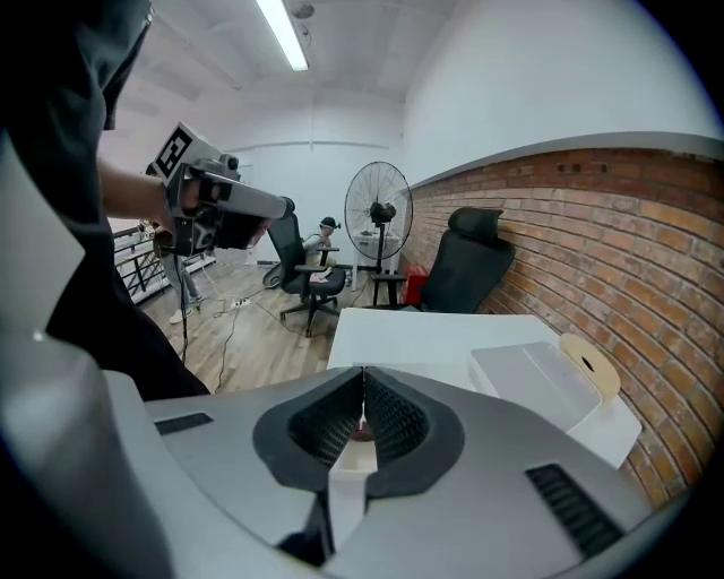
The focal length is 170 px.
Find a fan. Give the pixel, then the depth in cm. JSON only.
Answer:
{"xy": [378, 215], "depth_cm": 131.4}

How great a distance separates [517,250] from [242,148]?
3931mm

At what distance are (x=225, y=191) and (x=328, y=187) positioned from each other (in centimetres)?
283.1

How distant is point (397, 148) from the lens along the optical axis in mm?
2274

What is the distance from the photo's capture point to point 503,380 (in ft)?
0.67

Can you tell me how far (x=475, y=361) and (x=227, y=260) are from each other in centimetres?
408.6

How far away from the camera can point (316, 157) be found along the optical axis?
2.31 metres

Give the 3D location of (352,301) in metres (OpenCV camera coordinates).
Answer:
(-0.134, 0.180, 2.087)

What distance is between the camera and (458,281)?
34.91 inches

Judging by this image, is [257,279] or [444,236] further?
[257,279]

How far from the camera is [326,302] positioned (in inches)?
71.71

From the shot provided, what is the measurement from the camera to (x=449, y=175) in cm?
122.9

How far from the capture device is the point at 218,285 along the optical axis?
2.16m

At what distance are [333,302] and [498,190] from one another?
1.85 m

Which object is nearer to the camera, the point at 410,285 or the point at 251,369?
the point at 251,369

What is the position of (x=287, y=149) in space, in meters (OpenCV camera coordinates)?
(-1.228, -2.230, 2.234)

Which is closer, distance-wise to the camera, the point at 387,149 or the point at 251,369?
the point at 251,369

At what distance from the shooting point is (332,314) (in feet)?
5.90
